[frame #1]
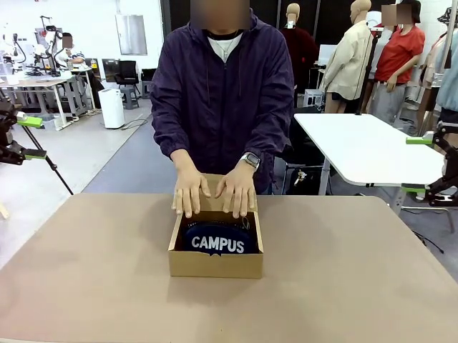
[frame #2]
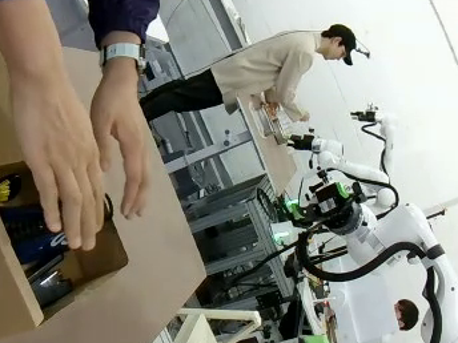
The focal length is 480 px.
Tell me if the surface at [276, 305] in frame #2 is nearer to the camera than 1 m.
nope
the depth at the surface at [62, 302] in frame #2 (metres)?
0.57
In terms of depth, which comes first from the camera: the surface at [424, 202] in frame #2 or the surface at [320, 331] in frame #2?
surface at [320, 331] in frame #2
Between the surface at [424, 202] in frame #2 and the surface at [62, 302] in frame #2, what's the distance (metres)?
4.11
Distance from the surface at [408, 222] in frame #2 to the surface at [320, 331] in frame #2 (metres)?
1.87
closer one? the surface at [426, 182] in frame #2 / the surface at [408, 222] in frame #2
surface at [408, 222] in frame #2
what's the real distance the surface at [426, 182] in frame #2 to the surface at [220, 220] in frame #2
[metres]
2.26
